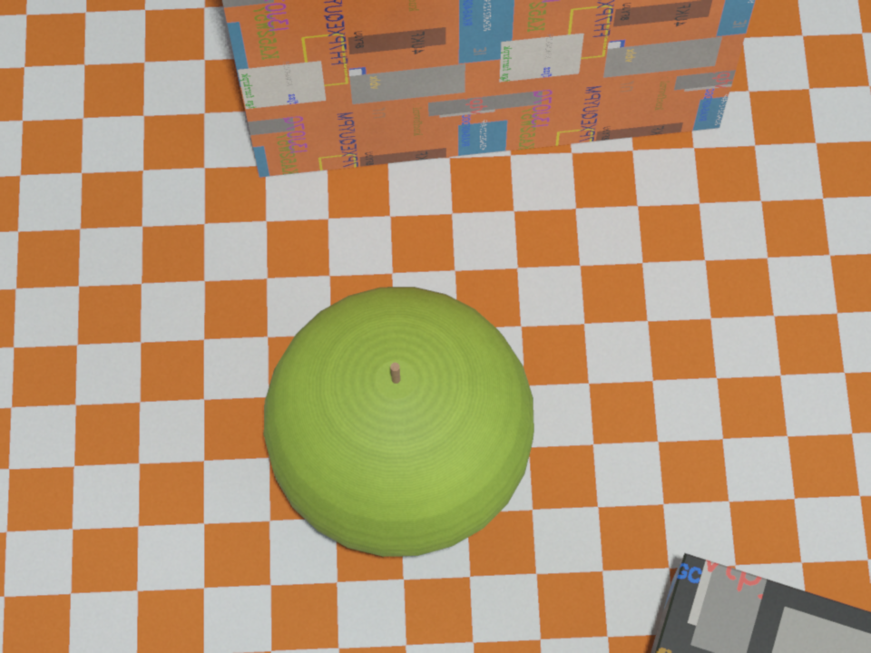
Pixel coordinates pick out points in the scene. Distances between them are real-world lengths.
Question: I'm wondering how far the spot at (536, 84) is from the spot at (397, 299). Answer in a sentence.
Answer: The real-world distance between the spot at (397, 299) and the spot at (536, 84) is approximately 9.1 cm.

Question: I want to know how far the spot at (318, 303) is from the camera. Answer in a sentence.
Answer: The camera's distance to the spot at (318, 303) comes out to 62.9 cm.

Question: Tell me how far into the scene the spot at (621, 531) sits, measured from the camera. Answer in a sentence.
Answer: The spot at (621, 531) appears at a camera distance of 60.1 cm.

